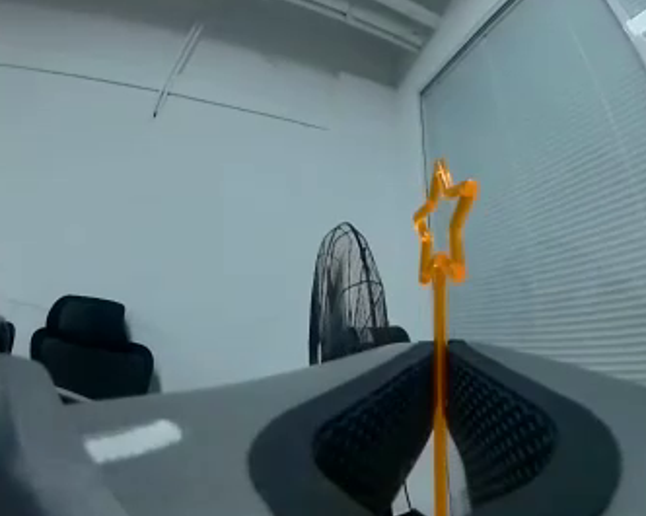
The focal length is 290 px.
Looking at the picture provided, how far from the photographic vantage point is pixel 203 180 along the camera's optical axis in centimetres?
145.2

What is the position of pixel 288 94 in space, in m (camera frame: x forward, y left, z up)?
(1.644, 0.254, 0.937)

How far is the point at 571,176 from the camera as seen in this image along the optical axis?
0.625 metres

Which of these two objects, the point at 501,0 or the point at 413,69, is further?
the point at 413,69

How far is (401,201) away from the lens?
162.6 cm

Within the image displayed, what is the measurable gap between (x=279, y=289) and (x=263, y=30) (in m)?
1.639

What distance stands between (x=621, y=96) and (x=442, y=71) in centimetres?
107.2

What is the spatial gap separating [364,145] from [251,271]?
947mm

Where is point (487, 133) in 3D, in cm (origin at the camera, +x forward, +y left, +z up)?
(98.2, -63.9, 50.0)

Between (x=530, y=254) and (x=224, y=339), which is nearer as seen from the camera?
(x=530, y=254)

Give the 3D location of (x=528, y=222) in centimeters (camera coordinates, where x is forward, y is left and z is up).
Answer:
(79.6, -65.6, 9.4)

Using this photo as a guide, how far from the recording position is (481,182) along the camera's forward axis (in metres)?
1.017

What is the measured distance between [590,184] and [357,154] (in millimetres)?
1289

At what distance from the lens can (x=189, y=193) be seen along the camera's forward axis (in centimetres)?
142.7

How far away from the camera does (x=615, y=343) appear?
1.650ft

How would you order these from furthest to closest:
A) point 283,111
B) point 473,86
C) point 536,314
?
point 283,111 → point 473,86 → point 536,314

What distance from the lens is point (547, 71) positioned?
26.34 inches

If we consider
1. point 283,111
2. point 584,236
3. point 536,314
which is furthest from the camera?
point 283,111

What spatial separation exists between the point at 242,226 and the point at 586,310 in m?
1.402

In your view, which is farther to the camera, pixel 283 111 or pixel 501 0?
pixel 283 111

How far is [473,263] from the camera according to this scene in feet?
3.469

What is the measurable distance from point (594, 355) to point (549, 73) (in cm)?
94.4

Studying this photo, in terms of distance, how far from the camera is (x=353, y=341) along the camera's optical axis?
2.952 ft
